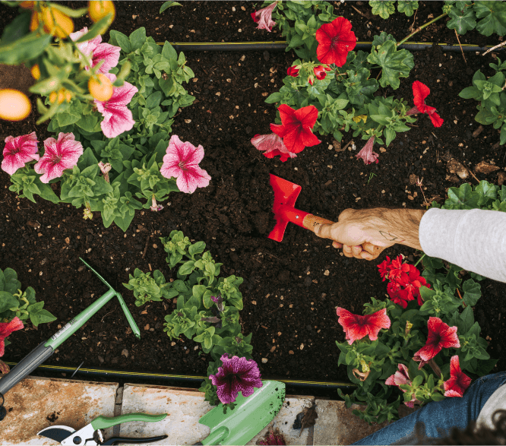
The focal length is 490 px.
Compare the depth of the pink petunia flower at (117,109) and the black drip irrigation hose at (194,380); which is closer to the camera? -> The pink petunia flower.
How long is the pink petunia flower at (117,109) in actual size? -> 8.3cm.
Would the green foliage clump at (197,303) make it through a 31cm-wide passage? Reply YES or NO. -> YES.
